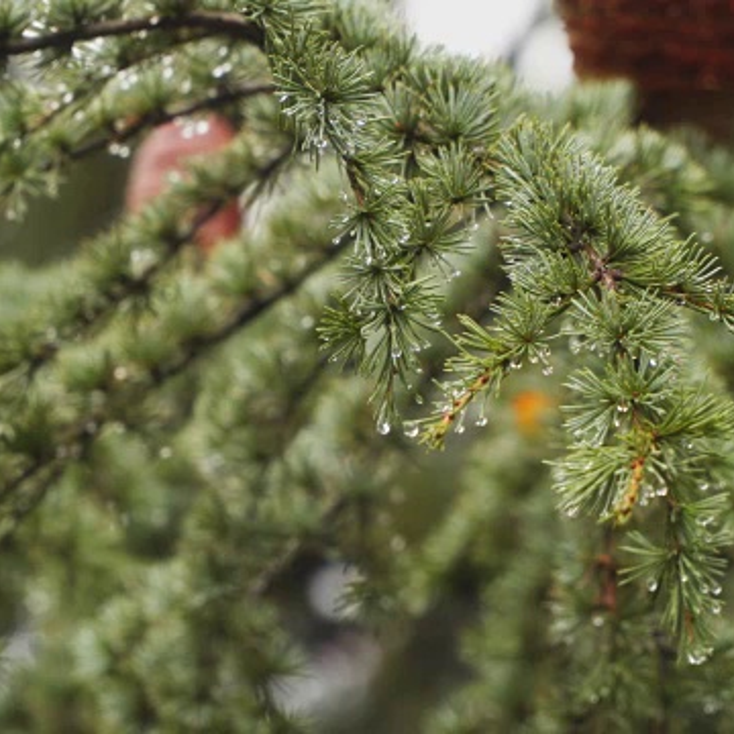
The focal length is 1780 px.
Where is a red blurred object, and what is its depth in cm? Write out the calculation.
Pixel: (174, 158)
Opposite edges: (160, 127), (217, 243)
Size in pixels = √((217 − 160)² + (243 − 127)²) = 129 px
True size ≈ 6.5 cm
Distance = focal length × true size / size in pixels = 1780 × 6.5 / 129 = 89.7 cm
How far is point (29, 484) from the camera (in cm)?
67.6
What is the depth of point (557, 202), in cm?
49.5
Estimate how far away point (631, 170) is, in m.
0.60
